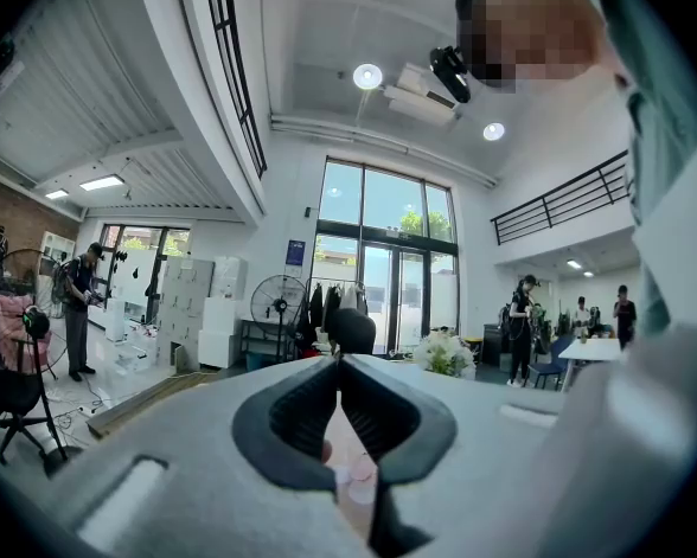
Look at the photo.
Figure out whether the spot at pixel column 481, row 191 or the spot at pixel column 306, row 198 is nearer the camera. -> the spot at pixel column 306, row 198
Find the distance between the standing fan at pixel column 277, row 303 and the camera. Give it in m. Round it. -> 2.2 m
